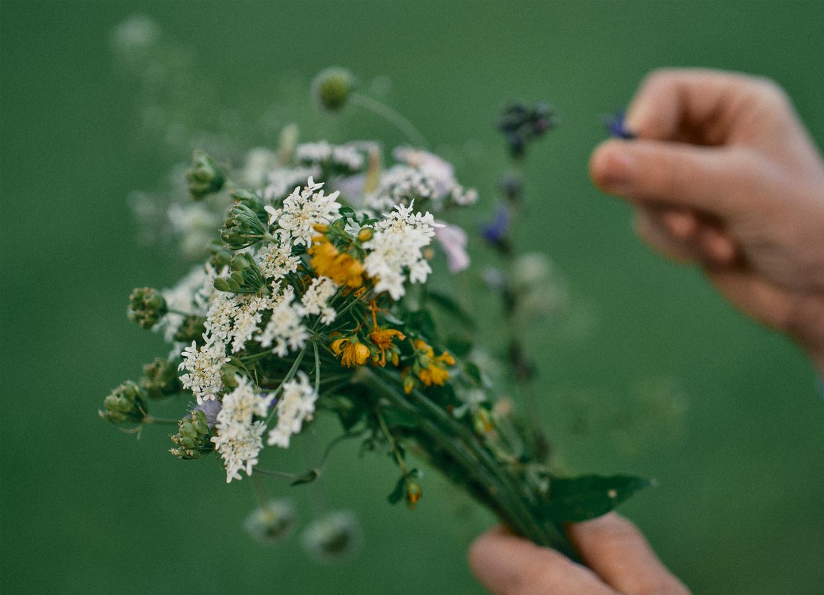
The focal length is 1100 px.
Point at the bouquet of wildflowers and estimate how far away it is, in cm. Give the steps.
Pixel: (339, 333)
Edge pixels: (178, 206), (570, 548)
Span in the image = sqrt((570 - 178)^2 + (548 - 206)^2) = 520 px
Physical span ≈ 17.2 cm
Distance from the camera = focal length * physical span / span in the image = 1100 * 17.2 / 520 = 36.4 cm
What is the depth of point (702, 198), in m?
0.529
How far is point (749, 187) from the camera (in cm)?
52.0
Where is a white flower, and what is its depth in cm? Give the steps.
Pixel: (419, 182)
Edge pixels: (379, 182), (477, 193)
Span in the image = sqrt((477 - 379)^2 + (193 - 182)^2) = 99 px
Physical span ≈ 3.5 cm
Distance from the camera = focal length * physical span / span in the image = 1100 * 3.5 / 99 = 38.9 cm
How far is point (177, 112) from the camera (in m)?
0.520
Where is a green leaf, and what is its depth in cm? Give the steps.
Pixel: (590, 495)
Edge pixels: (544, 509), (654, 481)
Span in the image = sqrt((654 - 544)^2 + (509 - 481)^2) = 114 px
Physical span ≈ 4.1 cm
Distance from the camera = focal length * physical span / span in the image = 1100 * 4.1 / 114 = 39.6 cm
